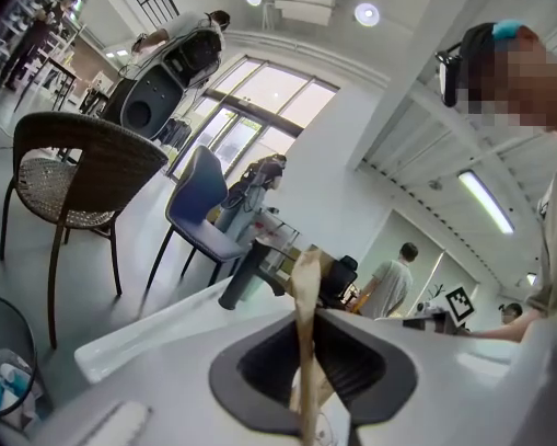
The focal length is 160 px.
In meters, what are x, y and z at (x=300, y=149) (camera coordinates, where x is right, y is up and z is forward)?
(0.404, 1.460, 3.125)

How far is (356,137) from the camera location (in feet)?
9.67

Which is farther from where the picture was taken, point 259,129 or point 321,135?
point 259,129

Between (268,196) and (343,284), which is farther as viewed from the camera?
(268,196)

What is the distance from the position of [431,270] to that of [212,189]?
4133 millimetres

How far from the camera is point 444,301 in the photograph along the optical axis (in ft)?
0.58

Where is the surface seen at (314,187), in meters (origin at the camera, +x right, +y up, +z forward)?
(0.665, 0.664, 3.018)

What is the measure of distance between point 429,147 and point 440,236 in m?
2.23

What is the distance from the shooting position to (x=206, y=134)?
3809 mm

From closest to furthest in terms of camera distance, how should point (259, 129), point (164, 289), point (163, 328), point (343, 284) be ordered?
point (163, 328)
point (164, 289)
point (343, 284)
point (259, 129)

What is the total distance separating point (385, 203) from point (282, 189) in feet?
6.62

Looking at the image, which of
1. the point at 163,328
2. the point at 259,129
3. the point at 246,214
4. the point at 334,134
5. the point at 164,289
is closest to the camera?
the point at 163,328

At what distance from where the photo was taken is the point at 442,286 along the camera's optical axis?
2451 mm

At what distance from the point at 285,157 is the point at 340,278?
2.14 m

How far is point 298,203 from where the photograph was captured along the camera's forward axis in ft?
9.95

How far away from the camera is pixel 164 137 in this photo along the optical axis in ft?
10.86

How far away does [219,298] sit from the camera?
361 millimetres

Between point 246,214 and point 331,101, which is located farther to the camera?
point 331,101

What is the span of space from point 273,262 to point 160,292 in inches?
67.48

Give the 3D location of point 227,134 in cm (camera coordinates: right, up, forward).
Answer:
(-126.4, 210.3, 370.9)

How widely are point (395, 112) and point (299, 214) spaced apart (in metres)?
2.16

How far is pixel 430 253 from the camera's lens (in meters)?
2.58

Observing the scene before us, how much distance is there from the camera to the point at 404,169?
7.234 feet
